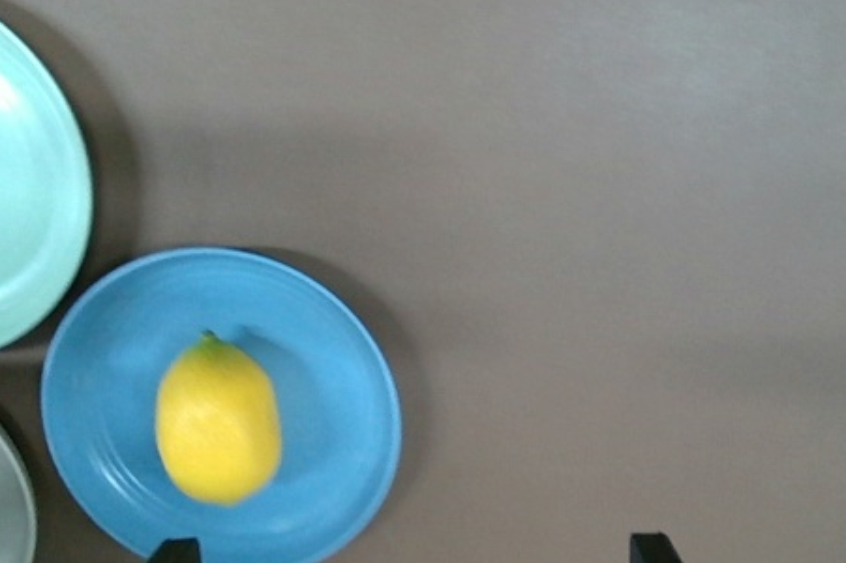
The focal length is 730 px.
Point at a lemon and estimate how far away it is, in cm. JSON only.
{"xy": [218, 408], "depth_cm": 35.8}
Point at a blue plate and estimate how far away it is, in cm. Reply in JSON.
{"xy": [130, 325], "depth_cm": 40.0}
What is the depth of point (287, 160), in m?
0.39
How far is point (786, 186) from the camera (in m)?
0.39
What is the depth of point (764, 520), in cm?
44.0
